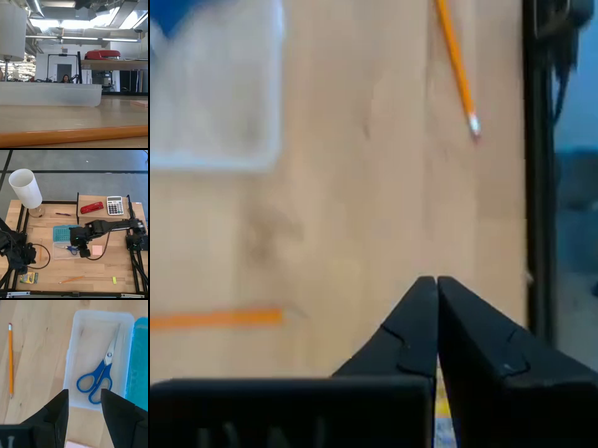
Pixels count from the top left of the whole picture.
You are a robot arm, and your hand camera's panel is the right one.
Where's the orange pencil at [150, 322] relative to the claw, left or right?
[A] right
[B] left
B
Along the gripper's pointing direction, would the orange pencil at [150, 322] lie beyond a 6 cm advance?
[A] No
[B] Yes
B
